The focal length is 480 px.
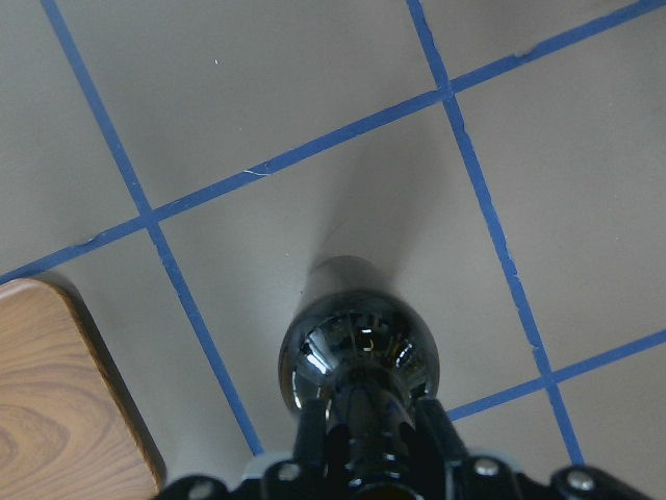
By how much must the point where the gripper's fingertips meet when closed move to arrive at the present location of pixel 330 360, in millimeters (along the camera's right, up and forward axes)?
(-14, 13, 40)

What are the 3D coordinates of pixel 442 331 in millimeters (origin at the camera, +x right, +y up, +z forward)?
(82, -67, 381)

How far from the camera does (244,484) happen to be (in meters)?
0.12

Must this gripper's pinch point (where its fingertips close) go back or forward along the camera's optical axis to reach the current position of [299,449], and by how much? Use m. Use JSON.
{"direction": "back", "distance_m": 0.034}

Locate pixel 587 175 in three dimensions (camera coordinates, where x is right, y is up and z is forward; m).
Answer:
(0.186, 0.053, 0.359)

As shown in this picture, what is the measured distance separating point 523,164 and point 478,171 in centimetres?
3.4

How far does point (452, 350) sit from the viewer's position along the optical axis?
1.258 ft

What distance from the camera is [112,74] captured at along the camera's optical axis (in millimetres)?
353

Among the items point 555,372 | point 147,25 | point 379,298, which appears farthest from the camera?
point 555,372

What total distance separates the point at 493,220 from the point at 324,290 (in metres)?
0.17

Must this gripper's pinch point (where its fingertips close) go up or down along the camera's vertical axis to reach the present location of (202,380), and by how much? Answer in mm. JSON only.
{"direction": "down", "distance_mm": 49}

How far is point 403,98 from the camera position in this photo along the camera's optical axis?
35.3 centimetres

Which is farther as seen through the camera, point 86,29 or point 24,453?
point 24,453

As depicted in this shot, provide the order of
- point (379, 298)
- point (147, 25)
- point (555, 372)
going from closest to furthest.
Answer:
1. point (379, 298)
2. point (147, 25)
3. point (555, 372)

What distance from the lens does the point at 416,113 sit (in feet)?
1.16

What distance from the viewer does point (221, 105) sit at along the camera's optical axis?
1.166ft

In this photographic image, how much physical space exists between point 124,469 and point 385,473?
1.205ft

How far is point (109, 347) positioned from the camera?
0.39m

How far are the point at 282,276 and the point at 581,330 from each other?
0.24 metres

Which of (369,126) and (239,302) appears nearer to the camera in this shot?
(369,126)

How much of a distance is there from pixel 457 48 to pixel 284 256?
0.20m

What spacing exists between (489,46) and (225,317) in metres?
0.28

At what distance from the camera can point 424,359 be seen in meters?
0.21

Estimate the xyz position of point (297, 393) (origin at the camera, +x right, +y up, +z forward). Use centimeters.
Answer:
(-1.8, -6.3, 20.6)

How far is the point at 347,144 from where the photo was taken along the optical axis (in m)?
0.36

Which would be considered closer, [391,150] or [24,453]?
[391,150]

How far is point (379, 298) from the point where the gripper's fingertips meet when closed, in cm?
7.3
